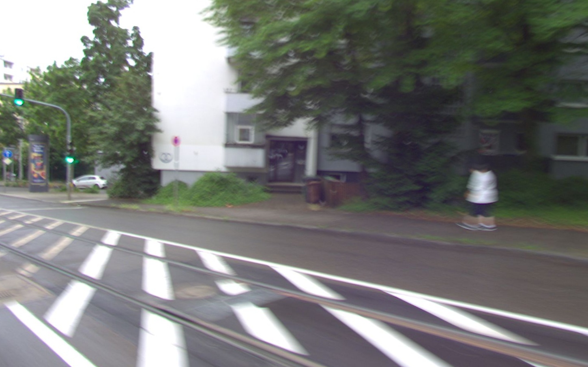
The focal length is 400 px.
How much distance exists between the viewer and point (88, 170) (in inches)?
2087

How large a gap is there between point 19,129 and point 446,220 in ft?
172

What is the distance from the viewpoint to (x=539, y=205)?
11.9 meters

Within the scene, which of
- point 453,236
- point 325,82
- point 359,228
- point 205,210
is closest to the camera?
point 453,236

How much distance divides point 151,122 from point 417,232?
15662 mm

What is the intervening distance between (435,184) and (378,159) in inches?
77.6

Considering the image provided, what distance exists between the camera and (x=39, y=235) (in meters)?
9.95

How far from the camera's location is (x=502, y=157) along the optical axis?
65.9 feet

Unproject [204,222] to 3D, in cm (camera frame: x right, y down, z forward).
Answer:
(-274, 118, 1253)

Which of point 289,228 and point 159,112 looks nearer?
point 289,228

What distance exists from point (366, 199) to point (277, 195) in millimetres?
6515

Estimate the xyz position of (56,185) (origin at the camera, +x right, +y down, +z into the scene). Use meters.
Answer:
(-25.94, 0.20, 44.15)

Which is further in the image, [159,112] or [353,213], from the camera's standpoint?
[159,112]

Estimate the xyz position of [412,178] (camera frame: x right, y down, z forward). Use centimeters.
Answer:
(370, -17, 1262)

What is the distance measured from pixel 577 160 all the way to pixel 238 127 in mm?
17949

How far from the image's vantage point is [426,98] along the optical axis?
12.0 metres

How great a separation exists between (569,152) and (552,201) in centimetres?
1200

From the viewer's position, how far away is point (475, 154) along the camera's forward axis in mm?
12804

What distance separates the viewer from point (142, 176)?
73.9ft

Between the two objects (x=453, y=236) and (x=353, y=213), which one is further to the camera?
(x=353, y=213)

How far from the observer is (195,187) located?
19.4 m

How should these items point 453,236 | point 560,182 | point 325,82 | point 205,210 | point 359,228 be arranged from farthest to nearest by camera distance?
point 205,210
point 560,182
point 325,82
point 359,228
point 453,236

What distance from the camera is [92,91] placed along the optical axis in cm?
2656
